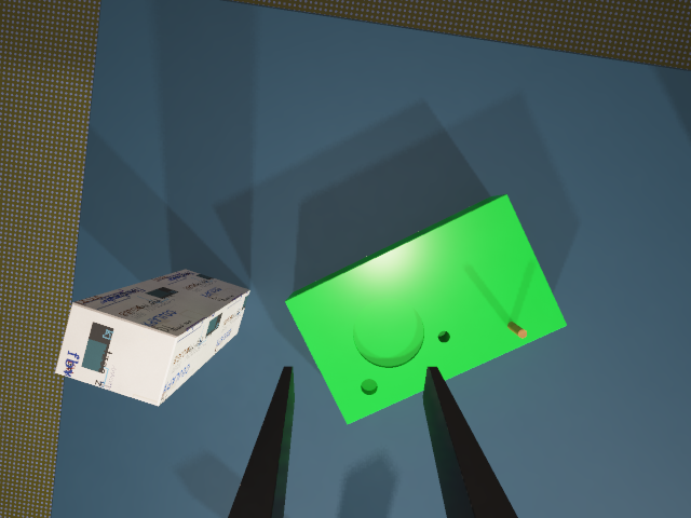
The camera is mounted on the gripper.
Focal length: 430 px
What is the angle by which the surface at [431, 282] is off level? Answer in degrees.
0°
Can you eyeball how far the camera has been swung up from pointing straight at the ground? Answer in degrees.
6°
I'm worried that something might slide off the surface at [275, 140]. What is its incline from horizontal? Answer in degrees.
0°
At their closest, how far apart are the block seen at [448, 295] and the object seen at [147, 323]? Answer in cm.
3.6 cm
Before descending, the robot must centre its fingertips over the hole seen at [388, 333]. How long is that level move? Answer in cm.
4.4 cm
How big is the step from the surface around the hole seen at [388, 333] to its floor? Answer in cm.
0.4 cm
